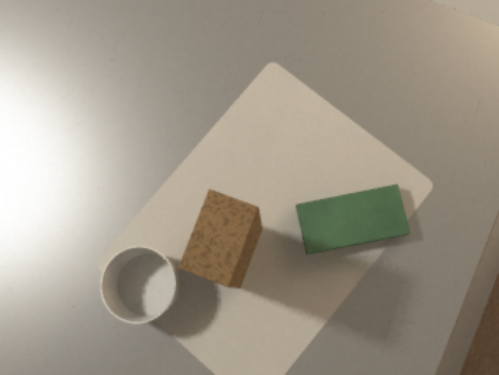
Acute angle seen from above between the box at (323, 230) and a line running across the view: 11 degrees
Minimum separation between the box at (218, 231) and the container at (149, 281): 2.5 cm
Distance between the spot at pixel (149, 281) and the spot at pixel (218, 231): 20.9 cm
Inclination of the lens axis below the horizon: 80 degrees
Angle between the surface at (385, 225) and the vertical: 90 degrees
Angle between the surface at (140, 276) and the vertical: 90 degrees
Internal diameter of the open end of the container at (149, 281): 8.0 cm
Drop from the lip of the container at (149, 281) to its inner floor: 4.8 cm
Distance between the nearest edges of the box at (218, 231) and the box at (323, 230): 4.4 cm
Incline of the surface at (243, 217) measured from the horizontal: 0 degrees
